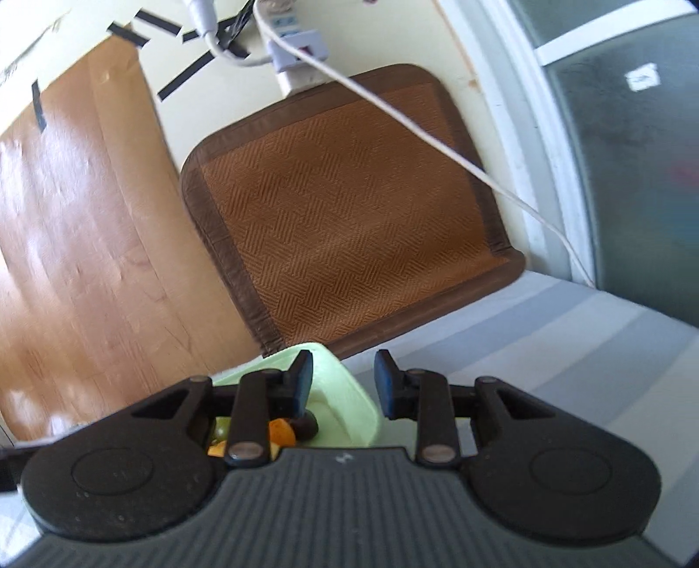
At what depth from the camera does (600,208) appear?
0.983ft

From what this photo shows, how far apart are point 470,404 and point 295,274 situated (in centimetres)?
33.7

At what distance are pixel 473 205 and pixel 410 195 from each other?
0.094 metres

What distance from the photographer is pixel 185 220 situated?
38.9cm

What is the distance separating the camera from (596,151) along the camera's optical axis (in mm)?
265

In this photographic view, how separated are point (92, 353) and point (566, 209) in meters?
0.734

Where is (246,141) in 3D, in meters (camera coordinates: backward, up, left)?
(-0.352, 0.166, 0.113)

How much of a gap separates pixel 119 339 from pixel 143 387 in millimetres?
88

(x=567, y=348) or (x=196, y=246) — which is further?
(x=196, y=246)

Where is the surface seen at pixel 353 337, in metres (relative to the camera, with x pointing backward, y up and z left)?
(-0.395, -0.068, -0.014)

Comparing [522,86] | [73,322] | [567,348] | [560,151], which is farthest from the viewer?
[73,322]

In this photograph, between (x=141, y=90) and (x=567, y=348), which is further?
(x=141, y=90)

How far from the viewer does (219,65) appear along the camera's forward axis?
35.1cm

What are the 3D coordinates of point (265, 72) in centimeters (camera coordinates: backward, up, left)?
(-35.9, 27.5, 10.0)

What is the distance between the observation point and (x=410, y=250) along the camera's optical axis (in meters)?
0.416

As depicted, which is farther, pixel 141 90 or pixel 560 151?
pixel 141 90

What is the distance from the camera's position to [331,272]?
0.411 m

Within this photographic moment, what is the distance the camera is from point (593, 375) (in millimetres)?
159

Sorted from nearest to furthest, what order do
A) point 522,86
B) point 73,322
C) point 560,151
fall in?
point 560,151
point 522,86
point 73,322

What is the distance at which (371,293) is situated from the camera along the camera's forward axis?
42.5 centimetres

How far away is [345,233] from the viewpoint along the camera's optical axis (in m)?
0.402

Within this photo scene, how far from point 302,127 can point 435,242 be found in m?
0.223

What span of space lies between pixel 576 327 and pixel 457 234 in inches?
9.22
